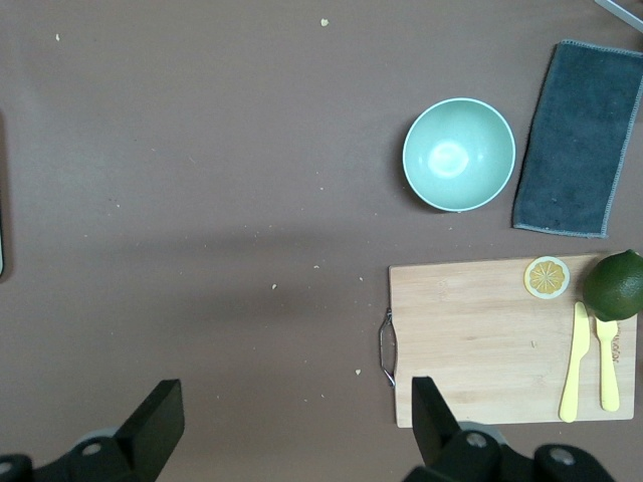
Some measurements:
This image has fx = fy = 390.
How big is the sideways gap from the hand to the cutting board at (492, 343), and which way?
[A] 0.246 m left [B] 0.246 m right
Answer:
B
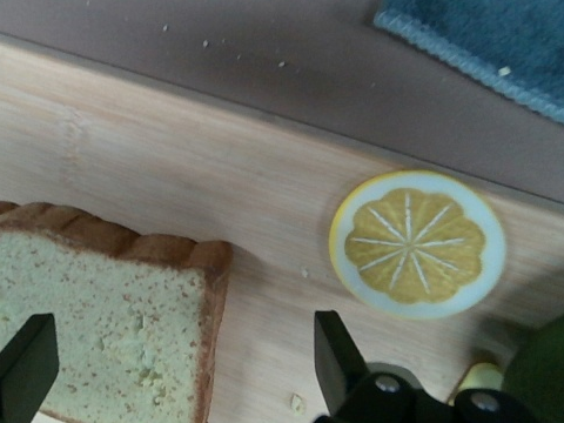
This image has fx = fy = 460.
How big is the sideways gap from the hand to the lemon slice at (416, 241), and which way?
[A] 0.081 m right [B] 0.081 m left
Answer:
A
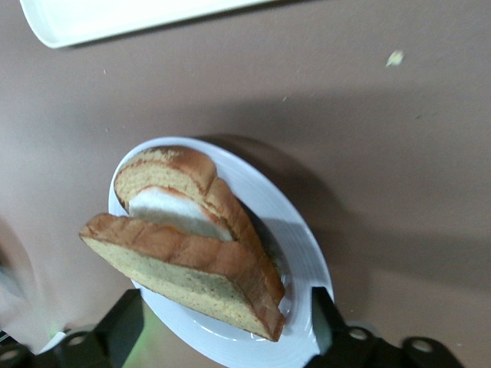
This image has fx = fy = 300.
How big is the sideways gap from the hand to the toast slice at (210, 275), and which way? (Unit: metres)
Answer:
0.008 m left.
